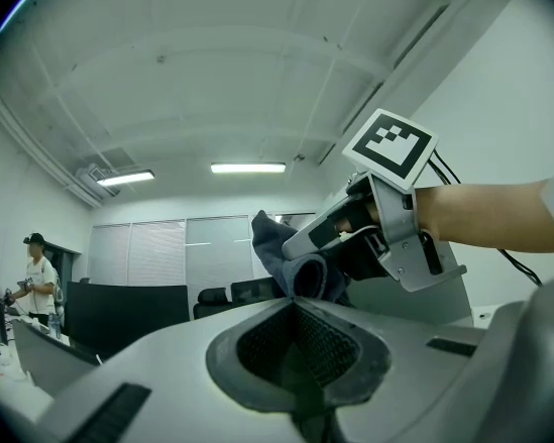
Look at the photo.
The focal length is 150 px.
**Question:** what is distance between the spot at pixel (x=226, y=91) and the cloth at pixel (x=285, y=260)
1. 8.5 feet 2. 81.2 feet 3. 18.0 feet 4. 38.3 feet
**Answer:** 1. 8.5 feet

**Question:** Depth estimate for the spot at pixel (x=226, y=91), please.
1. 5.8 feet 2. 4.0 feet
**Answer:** 1. 5.8 feet

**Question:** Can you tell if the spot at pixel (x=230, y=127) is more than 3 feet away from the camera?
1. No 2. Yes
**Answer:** 2. Yes

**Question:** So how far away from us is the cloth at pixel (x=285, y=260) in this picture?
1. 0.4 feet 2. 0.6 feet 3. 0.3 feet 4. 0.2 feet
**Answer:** 2. 0.6 feet

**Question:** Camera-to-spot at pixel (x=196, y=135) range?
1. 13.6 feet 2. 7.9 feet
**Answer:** 2. 7.9 feet

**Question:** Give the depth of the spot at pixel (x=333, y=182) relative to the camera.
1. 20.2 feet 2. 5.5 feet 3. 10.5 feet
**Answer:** 3. 10.5 feet

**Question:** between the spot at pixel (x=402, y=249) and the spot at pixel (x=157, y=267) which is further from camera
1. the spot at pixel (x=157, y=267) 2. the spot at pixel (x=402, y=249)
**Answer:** 1. the spot at pixel (x=157, y=267)

